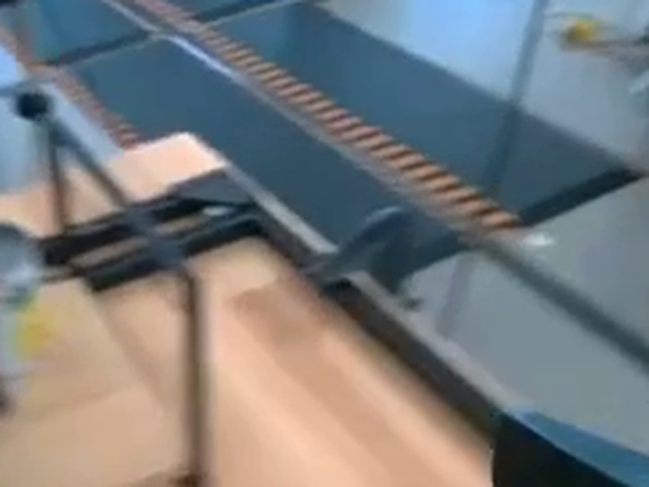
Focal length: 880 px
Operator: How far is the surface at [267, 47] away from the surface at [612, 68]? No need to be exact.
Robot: 106 centimetres
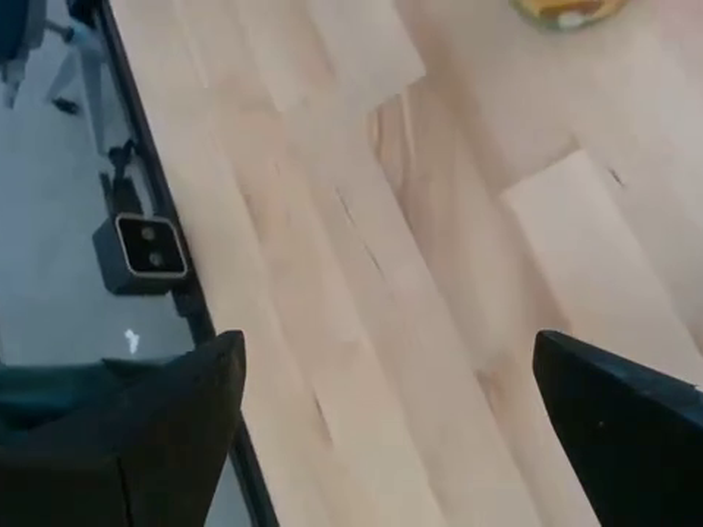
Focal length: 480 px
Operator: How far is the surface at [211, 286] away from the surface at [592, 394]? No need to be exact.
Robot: 27 centimetres
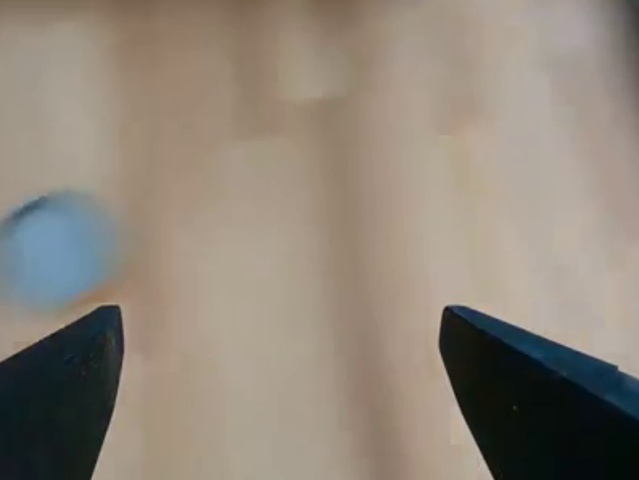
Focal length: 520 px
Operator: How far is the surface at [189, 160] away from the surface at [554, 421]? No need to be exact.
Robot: 29 centimetres
